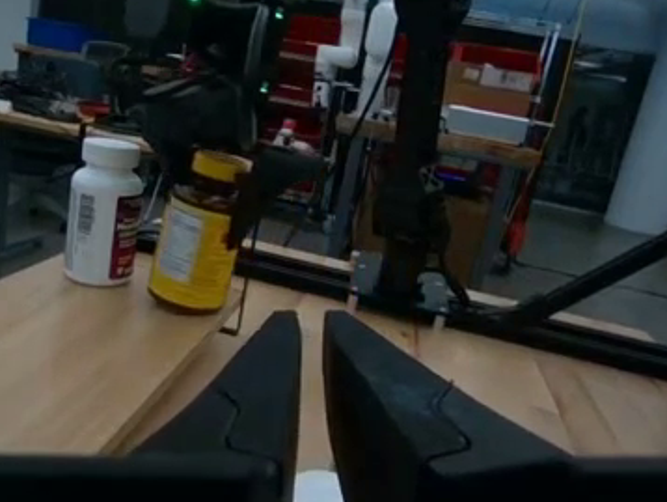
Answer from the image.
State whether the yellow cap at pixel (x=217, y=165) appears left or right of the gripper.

left

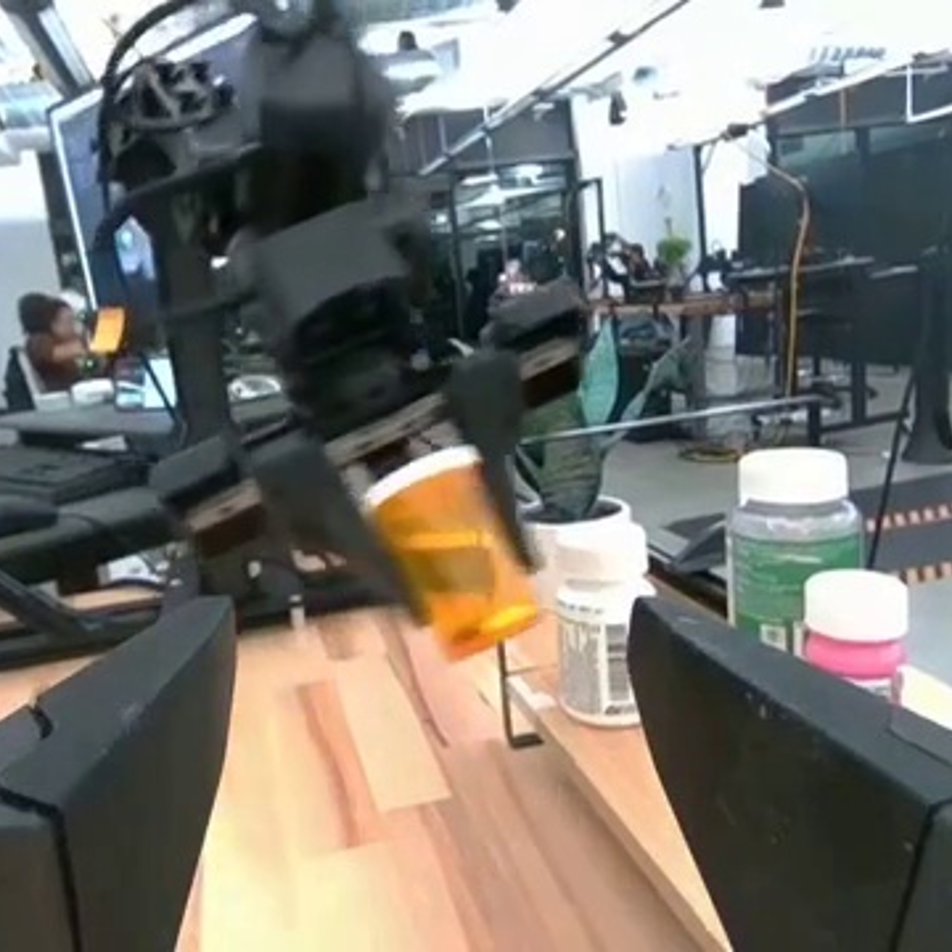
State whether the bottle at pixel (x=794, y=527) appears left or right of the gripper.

right

